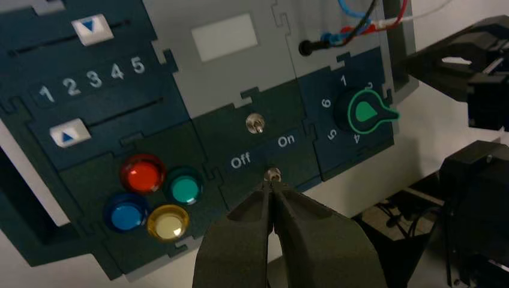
Question: How far into the scene is the top switch at <256, 123>, counting from the camera? Roughly is fine. Answer in a sentence.
Answer: The distance between the camera and the top switch at <256, 123> comes out to 227 mm.

Question: How wide should I open the fingers to get around the top switch at <256, 123>? Roughly is fine. Tell me briefly.
Answer: The top switch at <256, 123> is roughly 17 mm across.

